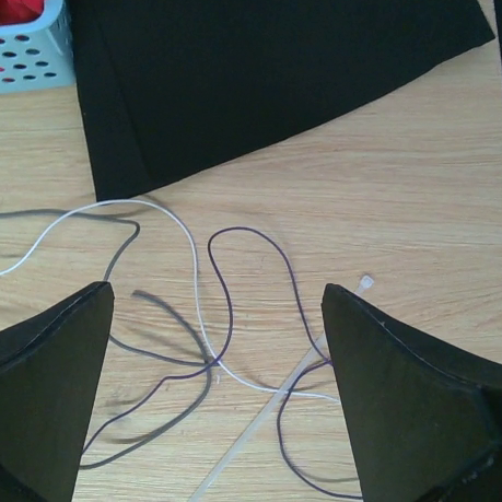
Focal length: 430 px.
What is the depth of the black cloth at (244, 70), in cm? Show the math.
Actual span ≈ 30.5 cm
Endpoints: (78, 89), (479, 45)
Apparent span = √((479 − 78)² + (89 − 45)²) = 403 px
Depth = focal length × actual span / apparent span = 430 × 30.5 / 403 = 32.5 cm
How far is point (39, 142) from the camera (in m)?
0.32
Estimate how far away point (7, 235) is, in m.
0.31
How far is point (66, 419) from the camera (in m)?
0.11
